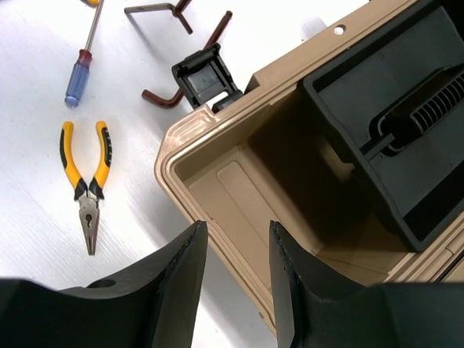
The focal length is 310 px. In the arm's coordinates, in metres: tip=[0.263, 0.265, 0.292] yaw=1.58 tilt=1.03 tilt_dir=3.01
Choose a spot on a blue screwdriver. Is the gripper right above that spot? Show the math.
Blue screwdriver: pixel (79, 78)
Where the gripper would land: (211, 230)
Gap right in the image ≈ -0.154 m
Gap up in the image ≈ 0.188 m
Image right, in the arm's axes = (cos(yaw), sin(yaw)) = (cos(1.58), sin(1.58)) = (-0.009, 1.000)
Image up, in the arm's axes = (-sin(yaw), cos(yaw)) = (-1.000, -0.009)
Move = gap right × image right + gap up × image up = -0.154 × (-0.009, 1.000) + 0.188 × (-1.000, -0.009) = (-0.187, -0.156) m
Target = tip + move = (0.263, 0.265) + (-0.187, -0.156) = (0.076, 0.109) m
Distance to move = √((-0.187)² + (-0.156)²) = 0.244 m
Lined up (within 0.02 m)? 0.244 ≥ 0.02, so no
